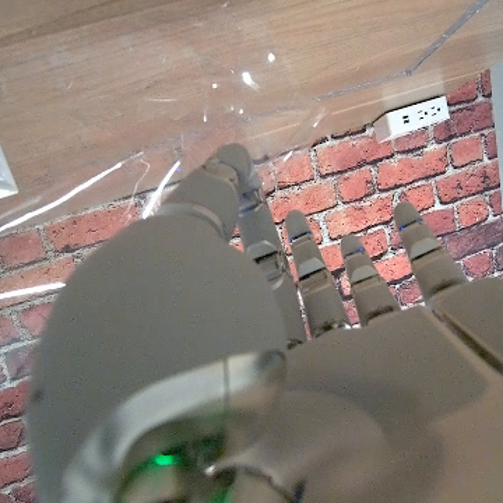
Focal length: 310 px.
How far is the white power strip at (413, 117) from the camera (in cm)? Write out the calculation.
Actual size ≈ 15.0 cm
Edges: (375, 130), (446, 106)
Size in the image = √((446 − 375)² + (130 − 106)²) = 75 px
Depth = focal length × actual size / size in the image = 310 × 15.0 / 75 = 62.0 cm
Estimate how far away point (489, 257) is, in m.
0.811
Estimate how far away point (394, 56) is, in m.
0.361
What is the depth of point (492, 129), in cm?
76.6
